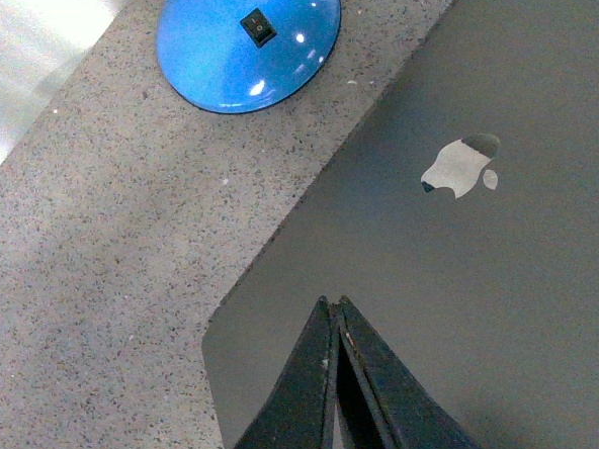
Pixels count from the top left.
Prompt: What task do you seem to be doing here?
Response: I seem to be moving my gripper over a flat, dark grey panel, though the exact goal isn't clear.

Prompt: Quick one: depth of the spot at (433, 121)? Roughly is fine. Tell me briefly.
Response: The depth is 247 mm.

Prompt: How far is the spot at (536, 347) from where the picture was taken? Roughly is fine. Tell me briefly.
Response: The depth is 203 mm.

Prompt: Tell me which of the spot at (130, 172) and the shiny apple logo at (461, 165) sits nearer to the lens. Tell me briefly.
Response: The shiny apple logo at (461, 165), I think.

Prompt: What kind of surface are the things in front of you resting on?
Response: A speckled, stone-like grey-beige surface

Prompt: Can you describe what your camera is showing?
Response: My dark, pointed gripper is over a flat dark grey panel with a shiny logo, lying on a speckled surface beside a glossy blue rounded object with a small black square on it.

